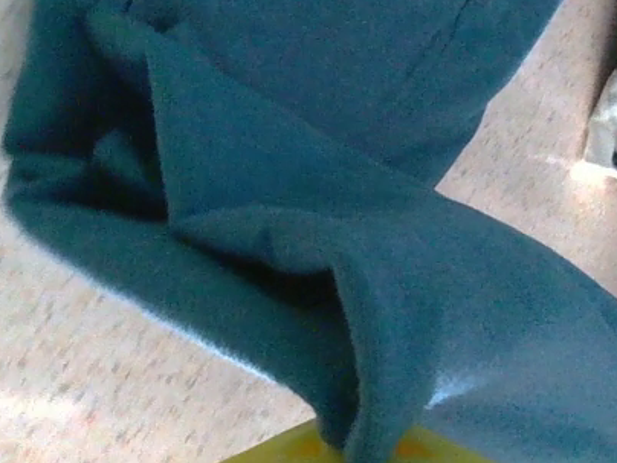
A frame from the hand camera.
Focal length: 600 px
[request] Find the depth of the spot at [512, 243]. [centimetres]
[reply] 14.9 cm
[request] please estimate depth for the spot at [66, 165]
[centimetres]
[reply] 19.7 cm
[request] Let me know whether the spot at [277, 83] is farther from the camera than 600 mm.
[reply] no
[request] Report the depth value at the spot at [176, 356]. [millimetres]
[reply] 265 mm
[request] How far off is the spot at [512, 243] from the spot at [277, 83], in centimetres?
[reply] 13.6 cm
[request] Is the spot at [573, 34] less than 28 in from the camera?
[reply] yes
